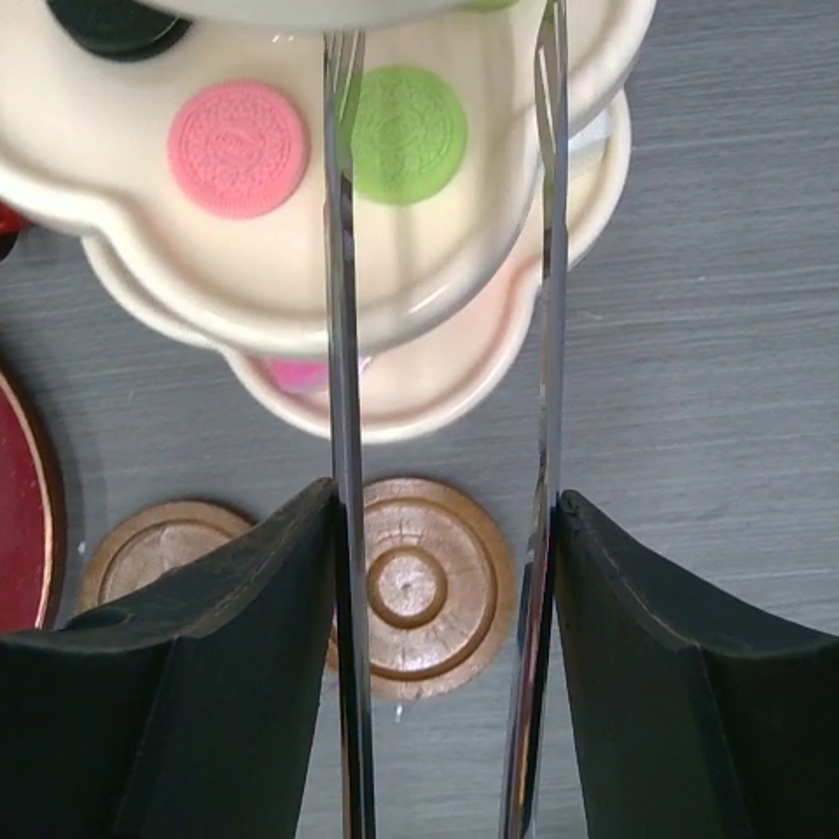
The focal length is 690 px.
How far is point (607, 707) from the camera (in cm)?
9.3
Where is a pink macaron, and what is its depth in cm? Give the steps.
Position in the image: (238, 147)
Edges: (168, 149), (308, 149)
Span in the image = 308 - 168 = 140 px
Physical span ≈ 4.6 cm
Depth = focal length · physical span / span in the image = 690 · 4.6 / 140 = 22.7 cm
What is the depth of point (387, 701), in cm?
34.6
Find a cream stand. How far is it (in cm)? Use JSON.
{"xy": [0, 166], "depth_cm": 21.1}
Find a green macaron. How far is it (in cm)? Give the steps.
Position in the image: (409, 133)
Edges: (410, 65), (410, 205)
Span in the image = 205 - 65 = 140 px
Physical span ≈ 4.5 cm
Depth = focal length · physical span / span in the image = 690 · 4.5 / 140 = 22.2 cm
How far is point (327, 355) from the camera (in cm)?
21.0
